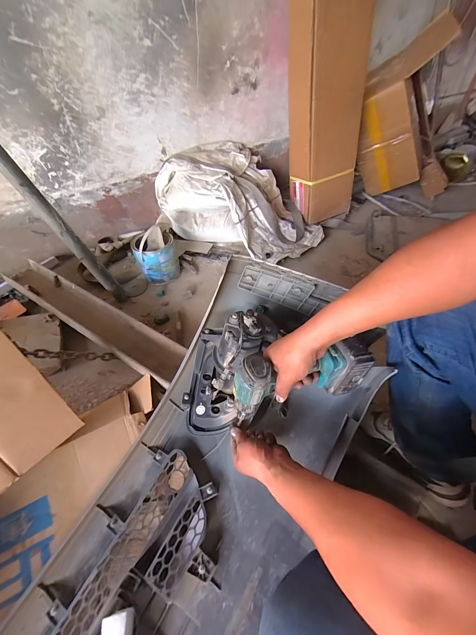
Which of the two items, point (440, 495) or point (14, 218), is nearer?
point (440, 495)

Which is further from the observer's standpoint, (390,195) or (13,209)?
(390,195)

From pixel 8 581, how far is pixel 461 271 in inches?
36.88

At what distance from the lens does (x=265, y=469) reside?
44.2 cm

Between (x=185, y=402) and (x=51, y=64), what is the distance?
1.157 meters

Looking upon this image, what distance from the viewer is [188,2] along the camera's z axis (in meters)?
0.960

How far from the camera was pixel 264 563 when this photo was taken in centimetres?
48.5

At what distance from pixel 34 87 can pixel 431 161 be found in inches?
65.15

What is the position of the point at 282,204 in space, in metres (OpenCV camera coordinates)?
(0.215, -0.540, 1.282)

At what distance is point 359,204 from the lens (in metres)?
1.370

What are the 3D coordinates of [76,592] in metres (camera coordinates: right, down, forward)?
(-0.297, 0.504, 0.491)

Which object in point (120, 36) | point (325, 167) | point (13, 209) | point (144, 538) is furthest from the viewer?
point (325, 167)

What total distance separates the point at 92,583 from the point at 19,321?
0.788 meters

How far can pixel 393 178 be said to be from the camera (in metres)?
1.299

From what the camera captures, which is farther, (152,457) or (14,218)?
(14,218)

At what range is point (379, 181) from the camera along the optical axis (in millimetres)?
1318

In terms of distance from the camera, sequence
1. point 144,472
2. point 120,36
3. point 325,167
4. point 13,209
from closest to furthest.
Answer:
point 144,472 < point 120,36 < point 13,209 < point 325,167

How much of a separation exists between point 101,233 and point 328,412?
3.990 ft

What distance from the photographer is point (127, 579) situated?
495 mm

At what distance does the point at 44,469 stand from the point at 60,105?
45.28 inches

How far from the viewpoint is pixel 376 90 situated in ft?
3.307

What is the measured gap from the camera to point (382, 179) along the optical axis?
130.9 centimetres

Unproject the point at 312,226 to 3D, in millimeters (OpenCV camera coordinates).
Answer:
(347, -425, 1247)
